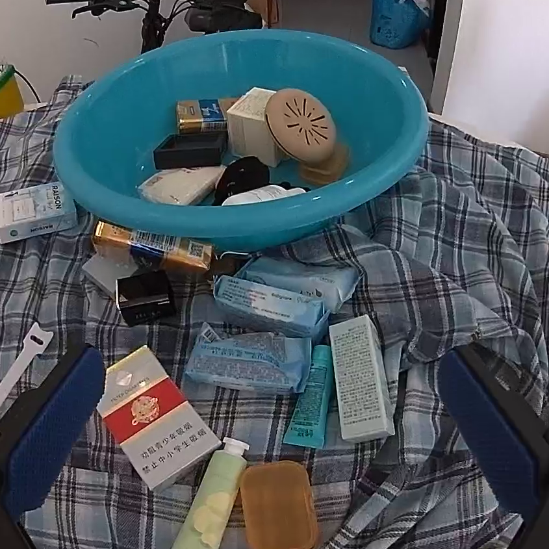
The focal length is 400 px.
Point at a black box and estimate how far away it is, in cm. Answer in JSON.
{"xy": [145, 297], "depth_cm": 28.6}
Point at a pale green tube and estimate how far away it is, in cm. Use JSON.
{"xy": [228, 468], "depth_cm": 21.0}
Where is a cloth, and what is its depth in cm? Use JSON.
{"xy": [488, 245], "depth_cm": 31.9}
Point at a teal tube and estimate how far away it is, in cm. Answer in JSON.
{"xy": [307, 427], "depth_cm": 23.3}
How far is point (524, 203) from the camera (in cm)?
34.8
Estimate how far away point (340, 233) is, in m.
0.305
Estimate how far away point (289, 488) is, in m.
0.200
